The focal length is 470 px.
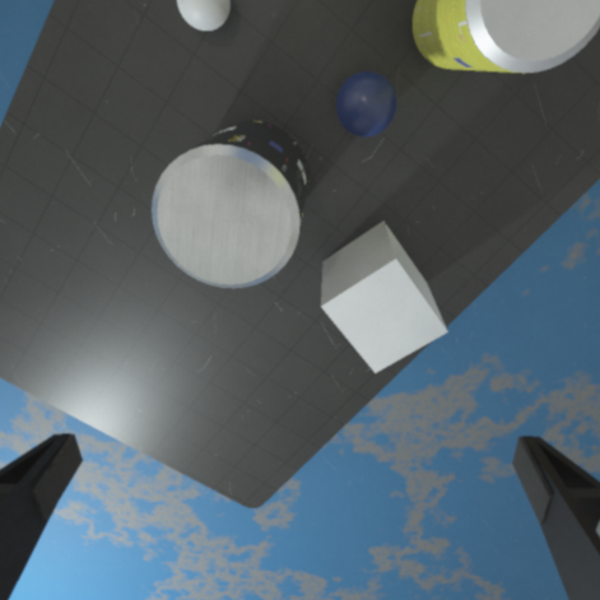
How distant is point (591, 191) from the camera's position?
323 millimetres

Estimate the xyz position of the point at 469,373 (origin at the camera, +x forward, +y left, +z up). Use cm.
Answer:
(39.8, -14.5, -6.3)

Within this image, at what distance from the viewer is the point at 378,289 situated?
28.4 centimetres

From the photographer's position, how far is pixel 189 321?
0.388m

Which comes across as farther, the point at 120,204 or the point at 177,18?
the point at 120,204

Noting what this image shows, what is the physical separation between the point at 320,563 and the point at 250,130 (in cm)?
46.6

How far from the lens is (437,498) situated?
1.532 feet

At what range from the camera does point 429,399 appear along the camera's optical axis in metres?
0.412

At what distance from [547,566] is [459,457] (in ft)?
0.635

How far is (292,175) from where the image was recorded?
0.805 feet

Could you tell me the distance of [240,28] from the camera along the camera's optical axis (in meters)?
0.291

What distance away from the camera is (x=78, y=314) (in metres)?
0.391

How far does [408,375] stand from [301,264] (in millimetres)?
137

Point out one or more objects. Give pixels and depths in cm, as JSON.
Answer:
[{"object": "ball", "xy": [366, 103], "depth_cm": 27.1}, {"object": "can", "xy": [233, 205], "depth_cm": 22.9}, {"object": "block", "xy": [380, 298], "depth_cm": 28.6}]

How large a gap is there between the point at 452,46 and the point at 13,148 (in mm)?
295

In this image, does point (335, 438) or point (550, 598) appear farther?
point (550, 598)

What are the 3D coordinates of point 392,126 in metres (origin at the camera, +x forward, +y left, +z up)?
(0.310, -0.062, 0.115)
